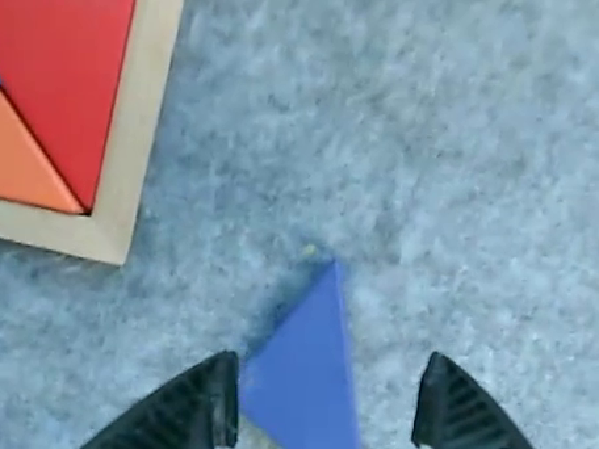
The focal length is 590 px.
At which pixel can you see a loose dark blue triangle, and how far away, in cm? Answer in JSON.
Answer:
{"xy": [306, 385], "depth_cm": 15.1}

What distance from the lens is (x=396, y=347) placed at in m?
0.16

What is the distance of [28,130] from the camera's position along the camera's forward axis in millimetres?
137

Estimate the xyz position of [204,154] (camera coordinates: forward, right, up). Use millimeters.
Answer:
(152, -24, 18)

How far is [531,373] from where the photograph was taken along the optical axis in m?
0.17

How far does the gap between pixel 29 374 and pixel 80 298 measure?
2.4 centimetres

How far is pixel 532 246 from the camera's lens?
166 millimetres

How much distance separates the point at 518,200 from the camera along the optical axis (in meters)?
0.16

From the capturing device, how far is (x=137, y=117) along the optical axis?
14.1 cm

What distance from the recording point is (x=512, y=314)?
16.7 cm

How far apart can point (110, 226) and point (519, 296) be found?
111 millimetres

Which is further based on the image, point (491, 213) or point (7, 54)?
point (491, 213)

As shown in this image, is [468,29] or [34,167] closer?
[34,167]

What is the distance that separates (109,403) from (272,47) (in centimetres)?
10.2

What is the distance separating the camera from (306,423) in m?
0.15

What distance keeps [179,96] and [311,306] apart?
2.47 inches

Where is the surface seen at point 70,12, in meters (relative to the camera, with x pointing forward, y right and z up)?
(0.136, -0.052, 0.048)
